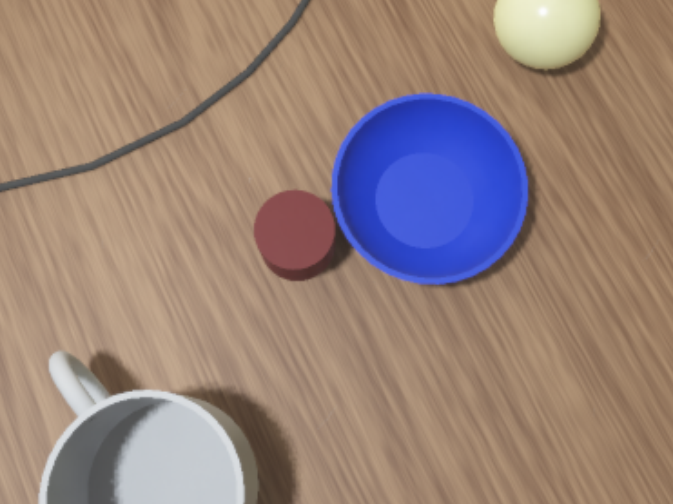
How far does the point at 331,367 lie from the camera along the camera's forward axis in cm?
51.6

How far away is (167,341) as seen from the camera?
519 millimetres

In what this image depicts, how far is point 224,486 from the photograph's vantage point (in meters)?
0.50

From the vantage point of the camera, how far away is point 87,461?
49.4 cm
